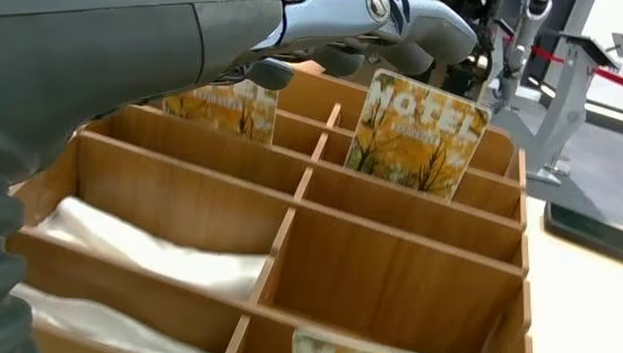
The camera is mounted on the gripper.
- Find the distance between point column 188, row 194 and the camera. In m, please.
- About 0.202 metres.
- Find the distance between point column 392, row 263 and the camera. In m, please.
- About 0.194 metres.
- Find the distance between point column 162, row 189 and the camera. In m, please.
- About 0.204 metres.
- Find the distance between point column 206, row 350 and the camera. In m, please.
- About 0.168 metres.
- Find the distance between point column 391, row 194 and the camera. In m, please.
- About 0.205 metres.
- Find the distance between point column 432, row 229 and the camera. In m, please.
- About 0.207 metres.
